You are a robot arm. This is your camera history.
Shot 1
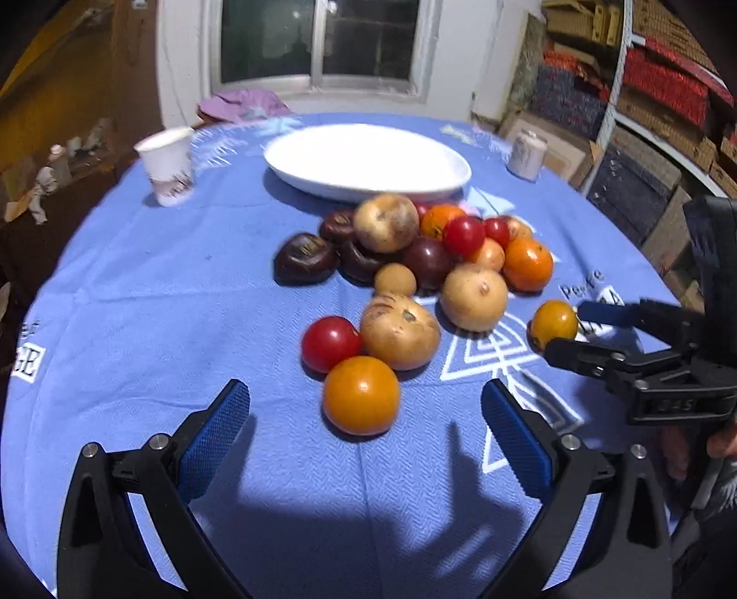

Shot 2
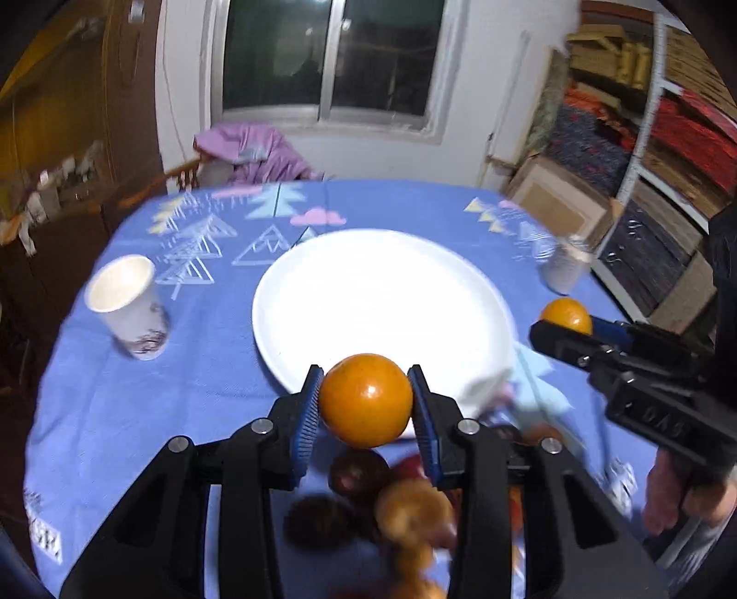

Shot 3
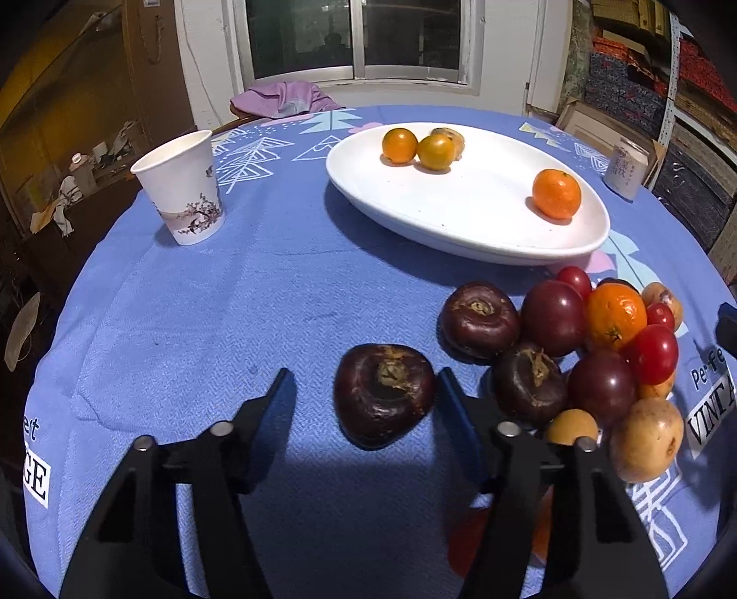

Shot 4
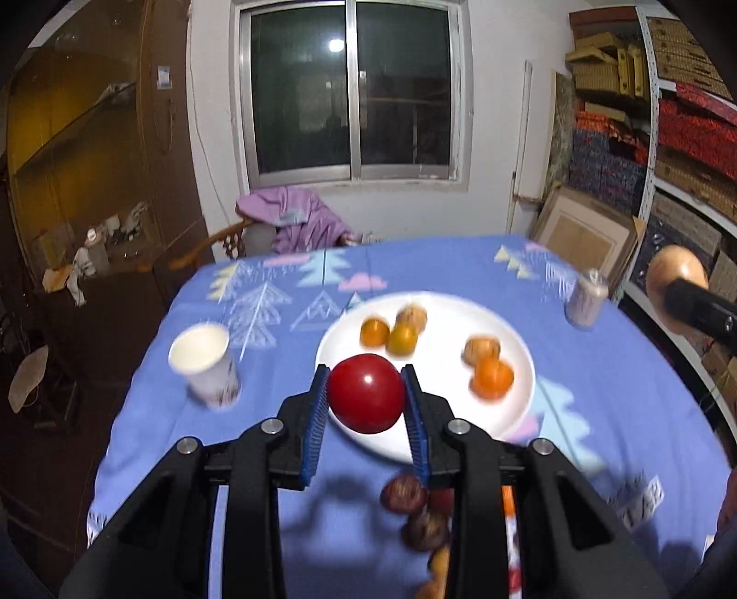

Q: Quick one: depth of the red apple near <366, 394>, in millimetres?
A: 102
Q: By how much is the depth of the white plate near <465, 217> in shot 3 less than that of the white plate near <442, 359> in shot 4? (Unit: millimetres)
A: 145
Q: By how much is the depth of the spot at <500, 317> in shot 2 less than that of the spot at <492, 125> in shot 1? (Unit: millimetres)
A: 1050
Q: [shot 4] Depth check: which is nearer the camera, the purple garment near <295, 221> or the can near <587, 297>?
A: can
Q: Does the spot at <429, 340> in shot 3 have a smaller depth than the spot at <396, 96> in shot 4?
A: Yes
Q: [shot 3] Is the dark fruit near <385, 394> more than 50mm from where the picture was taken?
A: Yes
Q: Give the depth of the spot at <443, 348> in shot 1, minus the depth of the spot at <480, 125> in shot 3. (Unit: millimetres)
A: -234
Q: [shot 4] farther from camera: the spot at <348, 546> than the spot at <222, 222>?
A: No
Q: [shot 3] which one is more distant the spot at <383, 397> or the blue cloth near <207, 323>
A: blue cloth near <207, 323>
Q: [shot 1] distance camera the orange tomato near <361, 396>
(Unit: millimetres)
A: 114
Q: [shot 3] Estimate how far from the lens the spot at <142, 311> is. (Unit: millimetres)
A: 156
